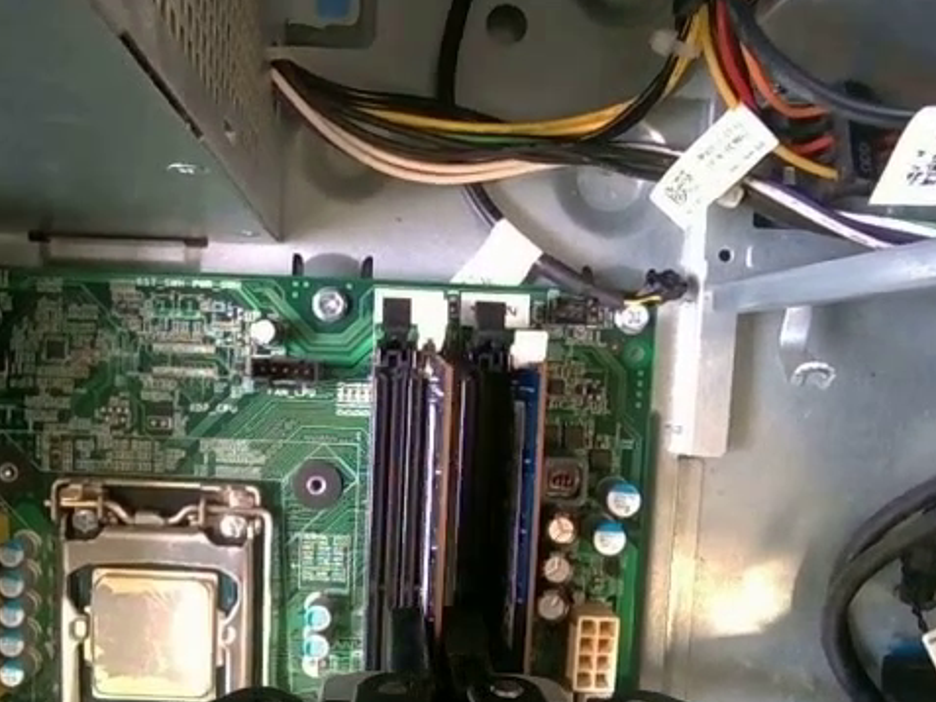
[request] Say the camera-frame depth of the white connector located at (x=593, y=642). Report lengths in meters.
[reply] 0.181 m
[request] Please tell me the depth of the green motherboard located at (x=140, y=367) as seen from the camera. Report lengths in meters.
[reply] 0.186 m
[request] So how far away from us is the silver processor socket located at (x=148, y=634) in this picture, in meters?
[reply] 0.187 m
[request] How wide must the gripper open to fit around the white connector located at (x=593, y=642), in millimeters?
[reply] 12 mm
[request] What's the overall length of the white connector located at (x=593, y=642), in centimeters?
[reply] 2.2 cm
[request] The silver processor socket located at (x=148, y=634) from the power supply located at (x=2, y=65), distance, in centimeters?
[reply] 14.1 cm
